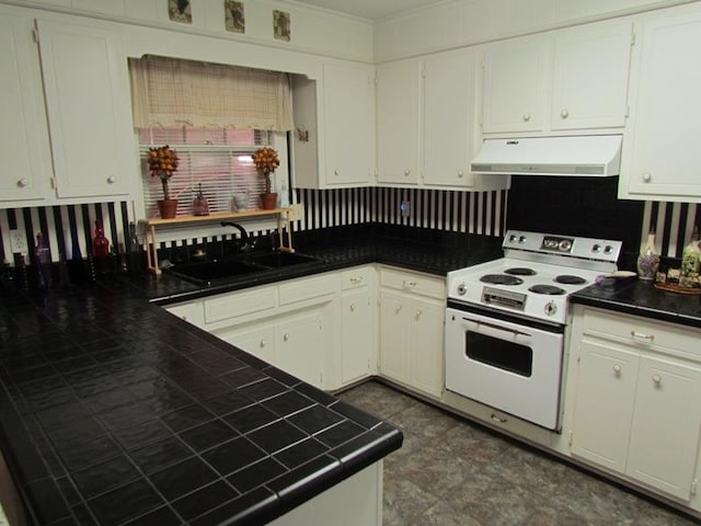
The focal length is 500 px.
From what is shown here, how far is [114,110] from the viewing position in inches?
101

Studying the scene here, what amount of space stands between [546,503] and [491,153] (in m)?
1.90

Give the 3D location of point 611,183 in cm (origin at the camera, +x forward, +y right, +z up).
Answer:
(284, 148, 45)

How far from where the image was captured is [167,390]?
1453 millimetres

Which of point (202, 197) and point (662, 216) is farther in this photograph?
point (202, 197)

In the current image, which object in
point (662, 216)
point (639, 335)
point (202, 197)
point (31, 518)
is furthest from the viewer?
point (202, 197)

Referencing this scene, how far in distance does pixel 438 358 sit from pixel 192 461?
7.56 ft

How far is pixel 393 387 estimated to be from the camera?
363 cm

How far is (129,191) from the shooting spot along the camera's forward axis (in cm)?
267

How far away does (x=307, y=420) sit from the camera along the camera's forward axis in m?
1.29

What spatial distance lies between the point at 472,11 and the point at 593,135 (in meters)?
1.12

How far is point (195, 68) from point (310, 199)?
1.23 m

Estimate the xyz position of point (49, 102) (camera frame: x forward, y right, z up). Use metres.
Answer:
(2.38, -1.42, 0.76)

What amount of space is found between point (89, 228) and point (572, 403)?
2.79 m

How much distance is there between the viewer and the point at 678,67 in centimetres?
233

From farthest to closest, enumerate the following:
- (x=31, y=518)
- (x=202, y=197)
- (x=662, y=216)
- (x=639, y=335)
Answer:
(x=202, y=197), (x=662, y=216), (x=639, y=335), (x=31, y=518)

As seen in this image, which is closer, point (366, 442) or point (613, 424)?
point (366, 442)

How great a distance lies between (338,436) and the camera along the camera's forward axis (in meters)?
1.21

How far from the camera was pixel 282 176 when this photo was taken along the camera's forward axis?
12.2 ft

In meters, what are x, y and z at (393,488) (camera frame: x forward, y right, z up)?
(2.55, 0.22, -1.14)

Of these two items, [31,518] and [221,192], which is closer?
[31,518]

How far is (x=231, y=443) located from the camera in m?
1.19

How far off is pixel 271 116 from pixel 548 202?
77.1 inches
